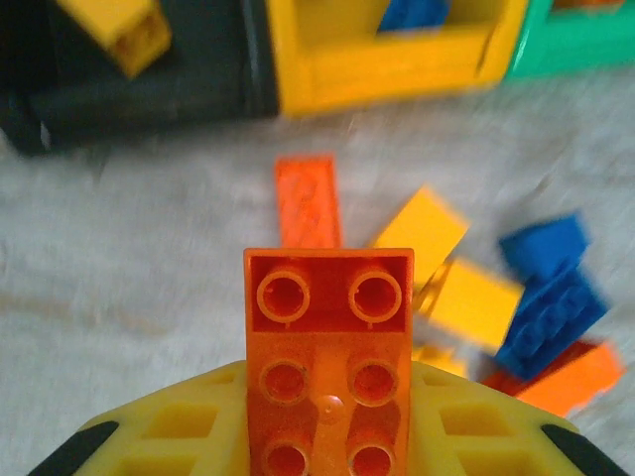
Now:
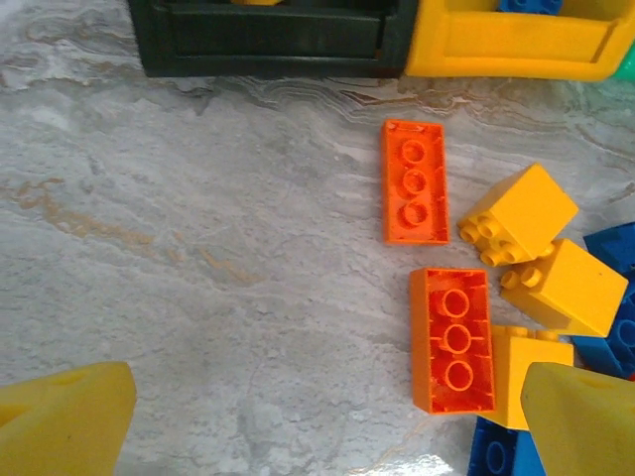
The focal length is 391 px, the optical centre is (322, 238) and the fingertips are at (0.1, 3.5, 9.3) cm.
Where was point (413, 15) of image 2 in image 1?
[270, 68]
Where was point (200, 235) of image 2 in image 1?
[112, 295]
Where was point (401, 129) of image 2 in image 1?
[292, 166]
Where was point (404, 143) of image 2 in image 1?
[296, 180]
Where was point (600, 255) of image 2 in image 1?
[509, 260]
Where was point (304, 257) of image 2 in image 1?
[213, 301]
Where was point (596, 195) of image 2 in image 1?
[505, 200]
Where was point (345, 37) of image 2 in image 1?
[209, 96]
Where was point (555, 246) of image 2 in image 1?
[445, 268]
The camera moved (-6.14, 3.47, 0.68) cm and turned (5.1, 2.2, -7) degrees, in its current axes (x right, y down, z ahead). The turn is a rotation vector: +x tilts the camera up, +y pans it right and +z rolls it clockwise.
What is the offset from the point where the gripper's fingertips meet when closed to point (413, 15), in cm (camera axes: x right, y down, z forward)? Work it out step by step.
Same point in image 1: (270, 68)
Lens distortion: small
With the camera's turn undone = (270, 68) rotated by (-5.1, -2.2, 7) degrees = (275, 101)
Shift in x = 275 − 413 = -138 px
Pixels from centre = 275 − 322 = -47 px
Depth = (focal length × move right − pixels from centre × move ahead) ÷ shift = (391 × (-6.14) − (-47) × 0.68) ÷ (-138) = (-2400.74 − (-31.96)) ÷ (-138) = -2368.78 ÷ (-138) = 17.2 cm
Right of the camera ≈ 4.1 cm
Down from the camera ≈ -10.0 cm
Offset = (right, down, depth) − fingertips = (4.1, -10.0, 17.2) − (0.1, 3.5, 9.3) = (4.0, -13.5, 7.9) cm
If I closed now, would that point be between the fingertips? no
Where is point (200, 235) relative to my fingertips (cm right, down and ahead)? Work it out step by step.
Same point in image 1: (112, 295)
Lens distortion: small
With the camera's turn undone = (112, 295) rotated by (-5.1, -2.2, 7) degrees = (81, 305)
Shift in x = 81 − 200 = -119 px
Pixels from centre = 81 − 322 = -241 px
Depth = (focal length × move right − pixels from centre × move ahead) ÷ shift = (391 × (-6.14) − (-241) × 0.68) ÷ (-119) = (-2400.74 − (-163.88)) ÷ (-119) = -2236.86 ÷ (-119) = 18.8 cm
Right of the camera = (x − centre x) × depth ÷ focal length = (200 − 322) × 18.8 ÷ 391 = -5.9 cm
Down from the camera = (y − centre y) × depth ÷ focal length = (235 − 238) × 18.8 ÷ 391 = -0.1 cm
Offset = (right, down, depth) − fingertips = (-5.9, -0.1, 18.8) − (0.1, 3.5, 9.3) = (-6.0, -3.6, 9.5) cm
If I closed now, would that point be between the fingertips? no
